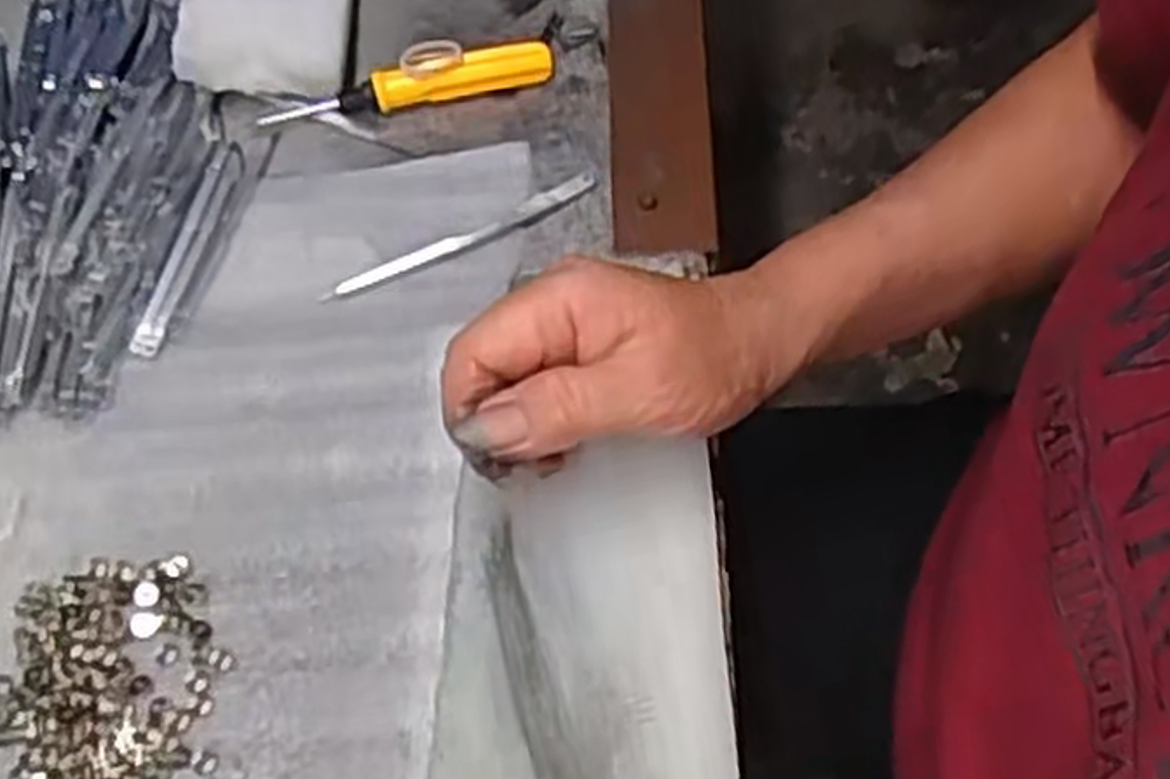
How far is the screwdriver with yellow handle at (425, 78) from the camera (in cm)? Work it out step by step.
Edges: (260, 119), (555, 63)
Actual size: about 11.7 cm
Apparent size = sqrt((555 - 260)^2 + (119 - 63)^2) = 300 px
Focal length: about 1220 px
Distance = focal length * actual size / apparent size = 1220 * 11.7 / 300 = 47.6 cm
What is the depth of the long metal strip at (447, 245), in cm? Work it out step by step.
Edges: (336, 298), (596, 182)
Actual size: about 10.6 cm
Apparent size = sqrt((596 - 336)^2 + (298 - 182)^2) = 285 px
Distance = focal length * actual size / apparent size = 1220 * 10.6 / 285 = 45.4 cm
